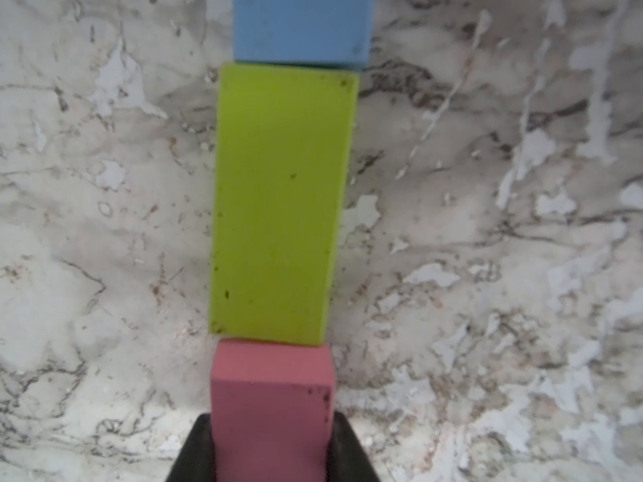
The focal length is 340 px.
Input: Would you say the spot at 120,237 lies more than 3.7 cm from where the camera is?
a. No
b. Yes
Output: b. Yes
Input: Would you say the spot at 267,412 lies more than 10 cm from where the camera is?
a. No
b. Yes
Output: a. No
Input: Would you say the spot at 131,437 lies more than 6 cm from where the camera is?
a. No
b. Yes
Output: b. Yes
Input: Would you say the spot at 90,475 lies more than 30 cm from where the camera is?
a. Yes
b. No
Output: b. No
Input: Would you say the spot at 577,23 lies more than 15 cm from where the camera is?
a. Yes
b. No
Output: b. No
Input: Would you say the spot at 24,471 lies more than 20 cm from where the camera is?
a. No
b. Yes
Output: a. No
